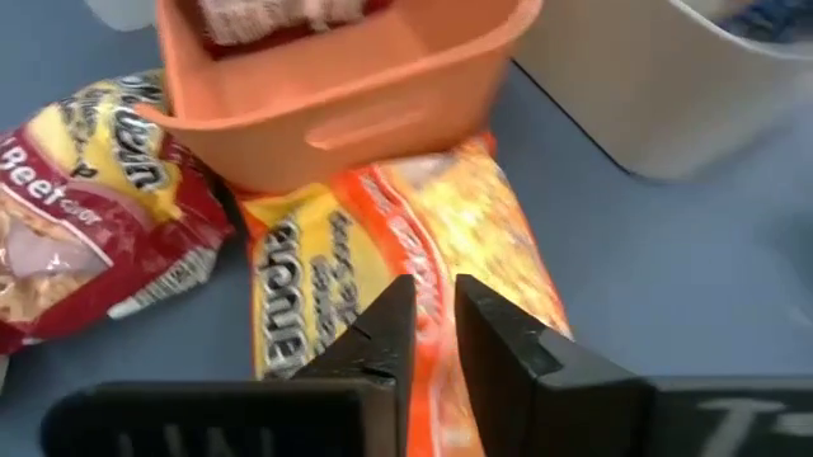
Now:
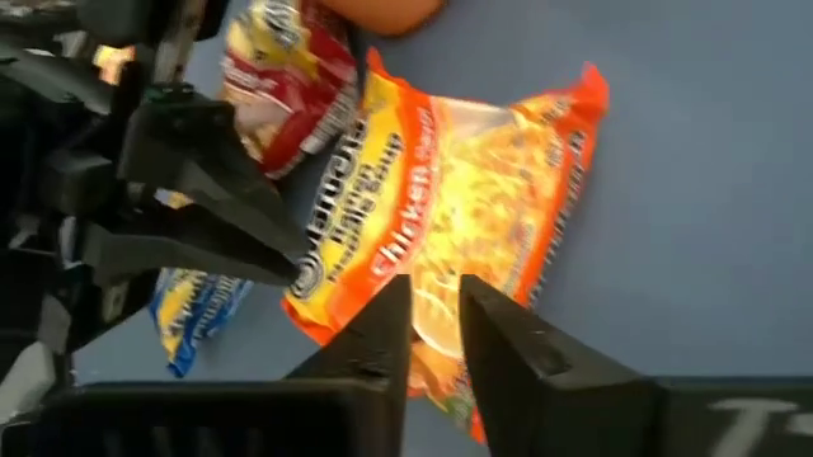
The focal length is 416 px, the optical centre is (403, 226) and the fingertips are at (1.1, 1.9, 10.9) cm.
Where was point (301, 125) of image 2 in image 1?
[120, 282]
